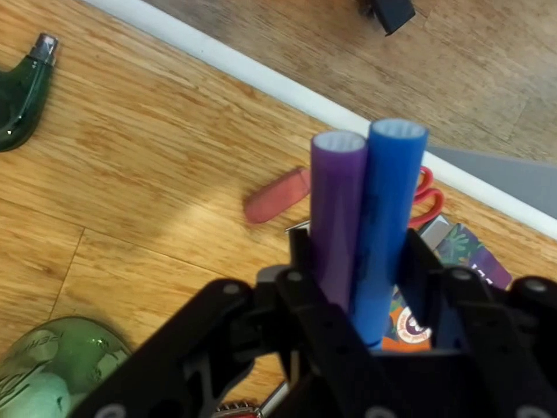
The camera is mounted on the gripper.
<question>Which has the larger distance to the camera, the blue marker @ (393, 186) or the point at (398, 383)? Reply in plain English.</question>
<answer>The blue marker @ (393, 186) is further away.</answer>
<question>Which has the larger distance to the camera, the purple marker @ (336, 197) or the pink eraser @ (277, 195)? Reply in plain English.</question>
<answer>The pink eraser is further away.</answer>
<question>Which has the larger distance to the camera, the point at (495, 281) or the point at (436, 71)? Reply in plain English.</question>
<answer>The point at (436, 71) is further away.</answer>
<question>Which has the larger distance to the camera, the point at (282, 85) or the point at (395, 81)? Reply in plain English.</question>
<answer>The point at (395, 81) is further away.</answer>
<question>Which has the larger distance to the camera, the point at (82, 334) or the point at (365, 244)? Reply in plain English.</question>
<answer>The point at (82, 334) is further away.</answer>
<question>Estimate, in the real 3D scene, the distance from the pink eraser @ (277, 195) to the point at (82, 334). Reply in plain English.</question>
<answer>Looks like 161 millimetres.</answer>
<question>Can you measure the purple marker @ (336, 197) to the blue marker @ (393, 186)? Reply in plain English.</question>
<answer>About 18 millimetres apart.</answer>
